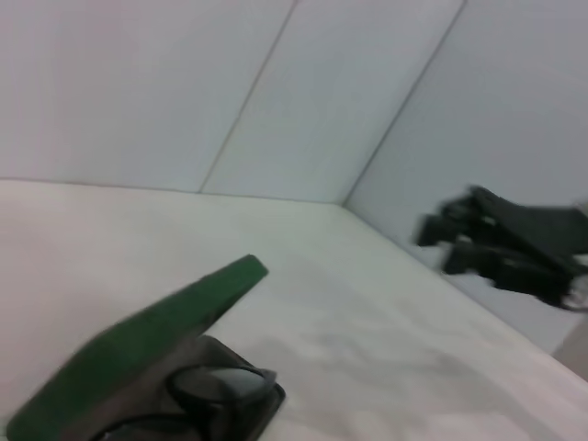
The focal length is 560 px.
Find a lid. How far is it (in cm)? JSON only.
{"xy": [123, 349], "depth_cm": 19.5}
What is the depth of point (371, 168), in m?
0.92
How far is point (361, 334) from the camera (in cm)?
51.9
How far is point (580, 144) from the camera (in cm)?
76.1
